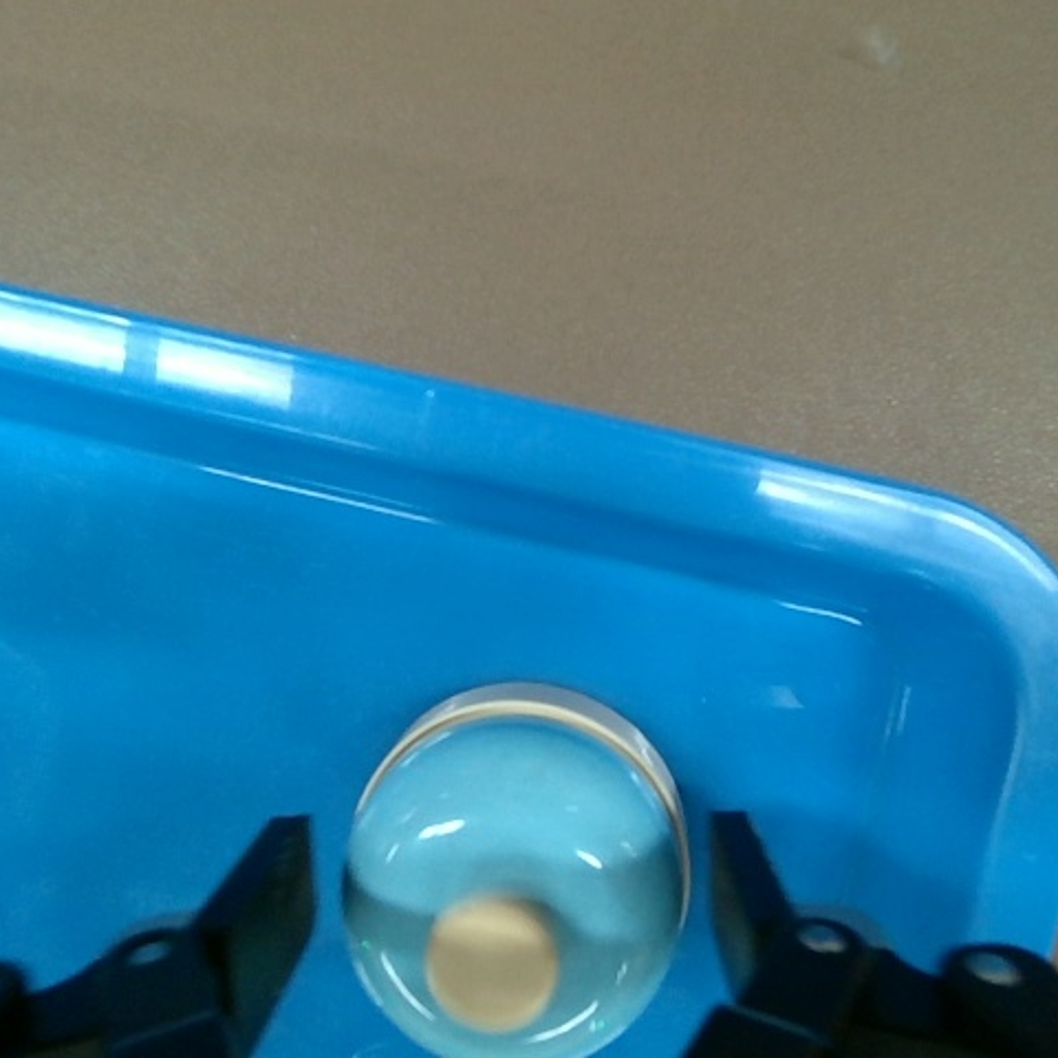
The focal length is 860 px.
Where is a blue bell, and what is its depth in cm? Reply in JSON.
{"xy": [514, 849], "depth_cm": 13.2}
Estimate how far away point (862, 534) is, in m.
0.13
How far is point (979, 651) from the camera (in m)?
0.14
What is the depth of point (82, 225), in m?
0.17
